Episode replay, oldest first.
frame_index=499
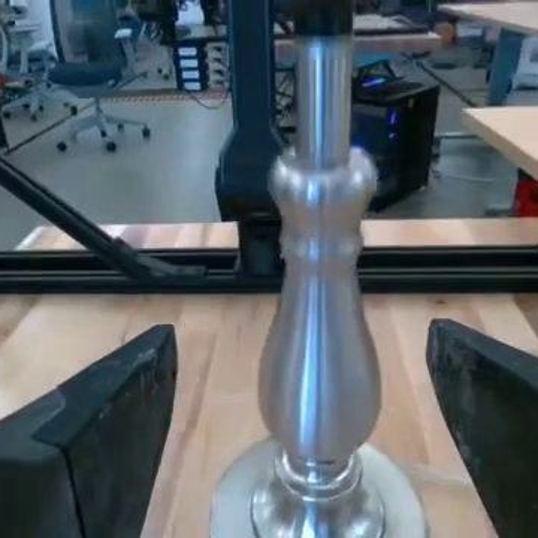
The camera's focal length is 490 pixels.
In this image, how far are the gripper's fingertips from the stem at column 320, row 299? about 0.081 m
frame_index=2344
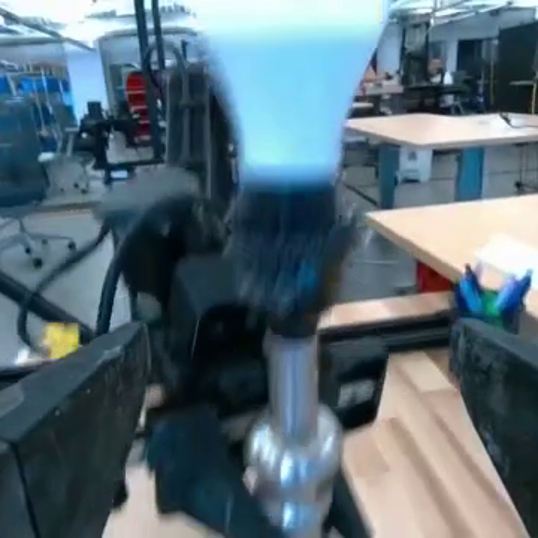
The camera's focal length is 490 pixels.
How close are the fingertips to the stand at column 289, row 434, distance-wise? about 0.075 m
